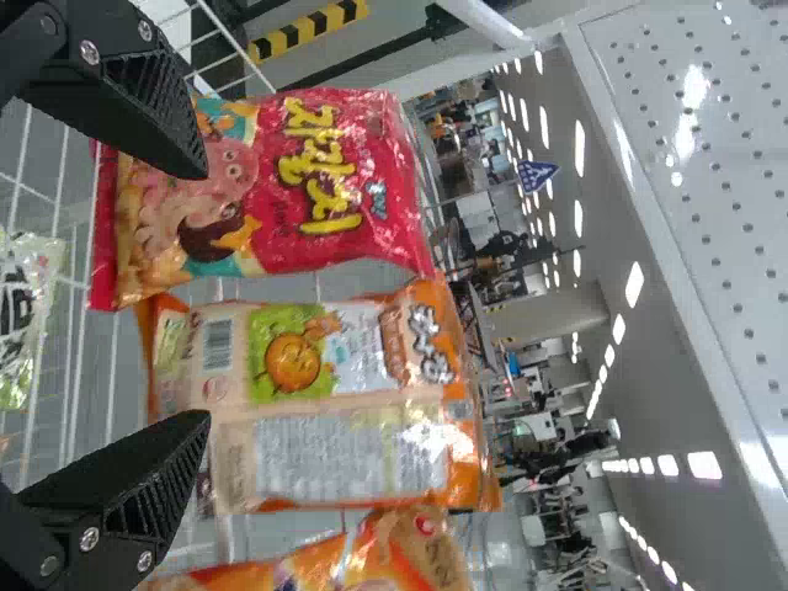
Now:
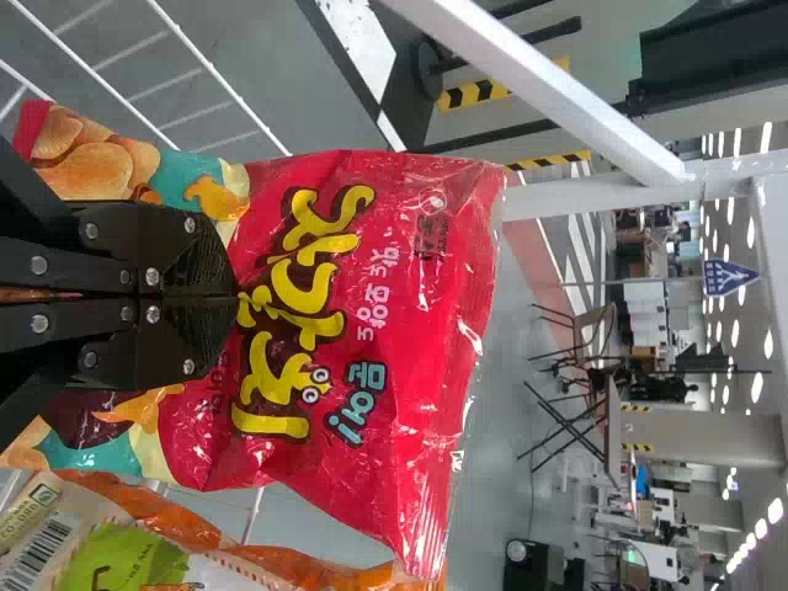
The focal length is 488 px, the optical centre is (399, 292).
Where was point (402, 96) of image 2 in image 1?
[211, 55]
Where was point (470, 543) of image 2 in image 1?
hidden
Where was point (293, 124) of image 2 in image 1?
hidden
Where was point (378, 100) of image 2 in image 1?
[189, 62]
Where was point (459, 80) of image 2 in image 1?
[263, 31]
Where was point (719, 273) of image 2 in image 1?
[530, 172]
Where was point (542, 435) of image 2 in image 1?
hidden
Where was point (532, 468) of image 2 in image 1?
hidden
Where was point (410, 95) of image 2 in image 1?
[219, 53]
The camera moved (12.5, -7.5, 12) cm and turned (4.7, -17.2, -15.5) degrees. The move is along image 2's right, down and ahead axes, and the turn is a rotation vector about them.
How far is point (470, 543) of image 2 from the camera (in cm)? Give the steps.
In image 1: hidden, so can't triangulate
Depth ≈ 307.8 cm
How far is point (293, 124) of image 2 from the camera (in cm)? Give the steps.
In image 1: hidden, so can't triangulate
Depth ≈ 183.0 cm
